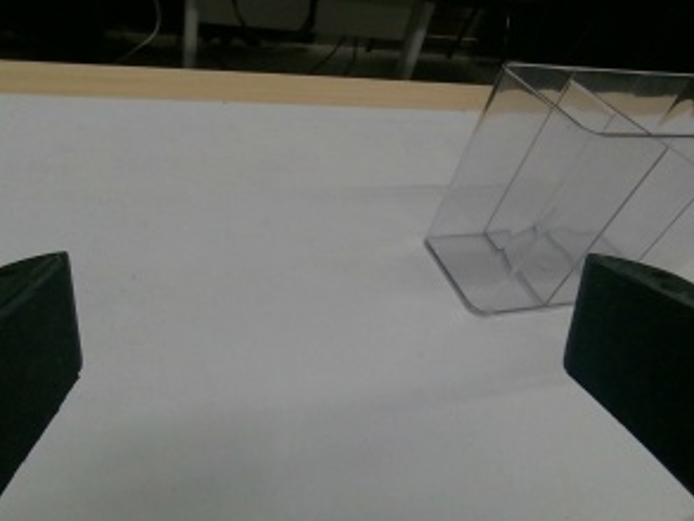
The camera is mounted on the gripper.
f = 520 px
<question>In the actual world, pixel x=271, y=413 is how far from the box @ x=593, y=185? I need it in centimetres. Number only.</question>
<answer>17.6</answer>
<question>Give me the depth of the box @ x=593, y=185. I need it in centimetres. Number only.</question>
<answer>24.7</answer>
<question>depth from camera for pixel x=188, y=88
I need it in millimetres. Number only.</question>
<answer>412</answer>
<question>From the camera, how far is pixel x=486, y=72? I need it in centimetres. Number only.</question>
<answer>237.9</answer>
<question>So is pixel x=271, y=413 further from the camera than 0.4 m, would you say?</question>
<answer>No.</answer>
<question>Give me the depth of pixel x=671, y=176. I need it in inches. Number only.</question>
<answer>9.2</answer>
